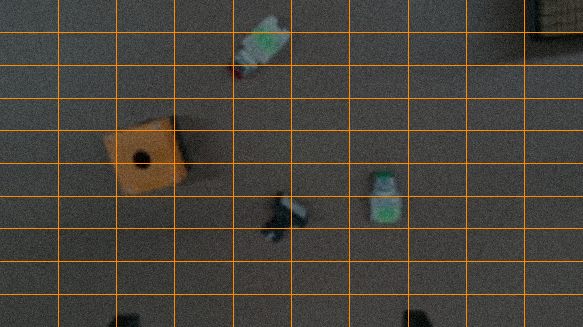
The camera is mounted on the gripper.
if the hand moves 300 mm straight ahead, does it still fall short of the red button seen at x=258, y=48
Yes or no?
Yes
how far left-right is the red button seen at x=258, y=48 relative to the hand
43 mm left
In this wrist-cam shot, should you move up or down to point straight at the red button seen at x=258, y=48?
Up
